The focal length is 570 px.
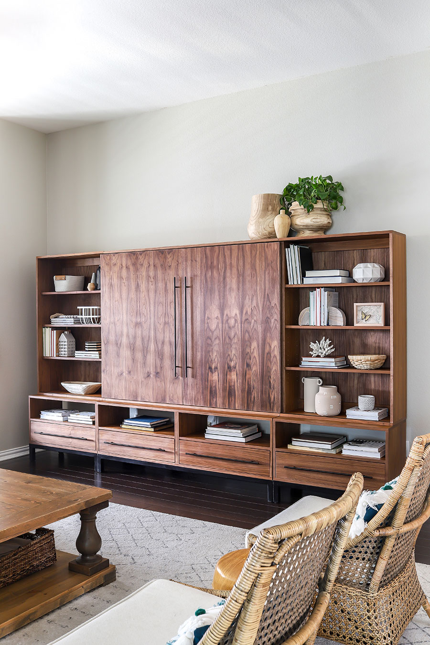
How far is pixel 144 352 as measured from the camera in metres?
4.64

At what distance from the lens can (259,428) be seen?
4.55 metres

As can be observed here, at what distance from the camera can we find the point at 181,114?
4945 millimetres

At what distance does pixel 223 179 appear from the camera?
15.5 feet

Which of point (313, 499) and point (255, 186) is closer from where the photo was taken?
point (313, 499)

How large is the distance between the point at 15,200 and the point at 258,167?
244 cm

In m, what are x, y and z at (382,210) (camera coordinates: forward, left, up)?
(4.05, -1.20, 0.80)

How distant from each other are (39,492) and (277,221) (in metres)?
2.42

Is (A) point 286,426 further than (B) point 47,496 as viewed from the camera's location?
Yes

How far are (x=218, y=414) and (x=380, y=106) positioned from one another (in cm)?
251

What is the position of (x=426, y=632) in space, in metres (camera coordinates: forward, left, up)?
(2.30, -0.86, -1.26)

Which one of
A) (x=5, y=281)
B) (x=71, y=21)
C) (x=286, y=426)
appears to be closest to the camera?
(x=71, y=21)

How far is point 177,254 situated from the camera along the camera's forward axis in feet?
14.6

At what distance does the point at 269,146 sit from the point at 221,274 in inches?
44.9

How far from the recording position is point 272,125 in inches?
177

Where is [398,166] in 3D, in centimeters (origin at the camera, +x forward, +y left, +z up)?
(400, -129, 110)

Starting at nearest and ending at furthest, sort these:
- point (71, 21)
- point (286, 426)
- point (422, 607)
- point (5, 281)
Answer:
point (422, 607) → point (71, 21) → point (286, 426) → point (5, 281)

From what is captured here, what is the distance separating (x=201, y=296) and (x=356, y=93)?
1877 millimetres

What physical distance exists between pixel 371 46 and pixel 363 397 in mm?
2359

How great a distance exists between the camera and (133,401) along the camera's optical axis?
4.69 meters

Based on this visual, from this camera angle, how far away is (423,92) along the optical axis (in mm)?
3889

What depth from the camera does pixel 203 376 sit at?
4355 mm

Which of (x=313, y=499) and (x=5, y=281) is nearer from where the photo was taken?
(x=313, y=499)
